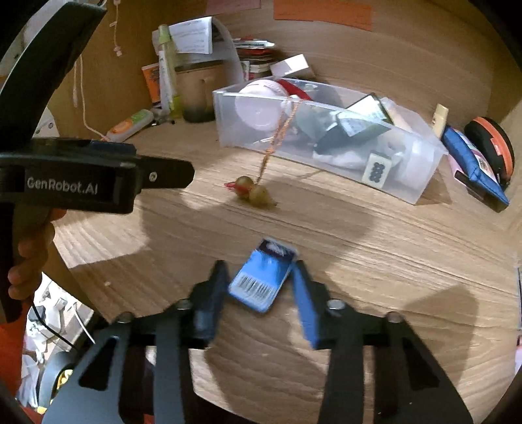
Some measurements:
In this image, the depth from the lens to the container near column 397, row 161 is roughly 15.3 cm.
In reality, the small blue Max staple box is 2.6 cm wide.
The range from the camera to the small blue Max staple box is 11.5 cm.
